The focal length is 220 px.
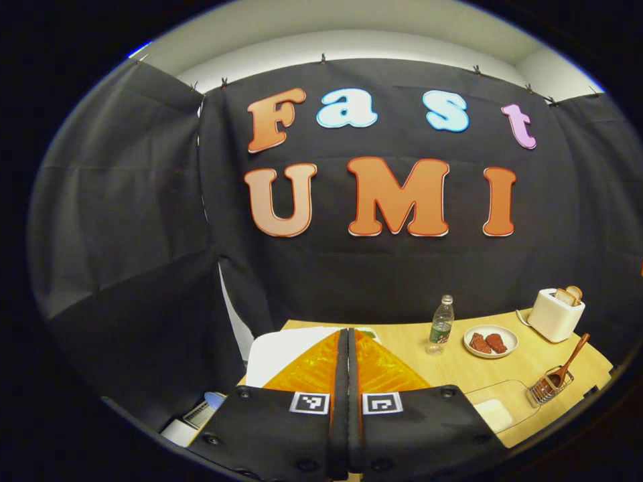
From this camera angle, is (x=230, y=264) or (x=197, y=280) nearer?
(x=197, y=280)

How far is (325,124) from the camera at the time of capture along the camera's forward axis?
2.289 ft

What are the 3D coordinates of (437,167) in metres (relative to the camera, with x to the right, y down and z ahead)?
(0.399, -0.296, 0.628)

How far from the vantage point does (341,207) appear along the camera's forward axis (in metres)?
0.74

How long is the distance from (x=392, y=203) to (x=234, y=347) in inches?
44.09

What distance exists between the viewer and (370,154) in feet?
2.23

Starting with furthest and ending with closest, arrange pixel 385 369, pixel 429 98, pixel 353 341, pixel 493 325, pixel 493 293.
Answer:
pixel 493 293
pixel 429 98
pixel 493 325
pixel 353 341
pixel 385 369

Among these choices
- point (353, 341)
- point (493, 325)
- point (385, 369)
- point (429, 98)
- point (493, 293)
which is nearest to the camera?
point (385, 369)

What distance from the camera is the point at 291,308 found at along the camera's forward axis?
36.57 inches

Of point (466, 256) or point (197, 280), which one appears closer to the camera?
point (466, 256)

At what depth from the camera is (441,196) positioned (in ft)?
2.12

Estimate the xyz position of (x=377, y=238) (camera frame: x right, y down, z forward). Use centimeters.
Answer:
(19.6, -1.0, 73.1)

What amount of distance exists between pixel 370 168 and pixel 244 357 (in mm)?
1297

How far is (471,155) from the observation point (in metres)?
0.59

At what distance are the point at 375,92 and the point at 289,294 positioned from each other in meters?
1.03

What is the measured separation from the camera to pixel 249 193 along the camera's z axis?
0.85 m

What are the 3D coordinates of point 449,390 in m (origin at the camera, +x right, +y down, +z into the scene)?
(0.049, 0.068, 0.053)

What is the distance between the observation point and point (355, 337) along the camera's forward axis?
0.428 ft

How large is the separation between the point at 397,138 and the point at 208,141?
0.85 metres

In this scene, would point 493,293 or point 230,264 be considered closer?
point 493,293

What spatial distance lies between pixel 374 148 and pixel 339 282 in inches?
22.75

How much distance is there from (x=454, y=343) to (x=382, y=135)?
857mm

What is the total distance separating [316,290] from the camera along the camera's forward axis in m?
0.84
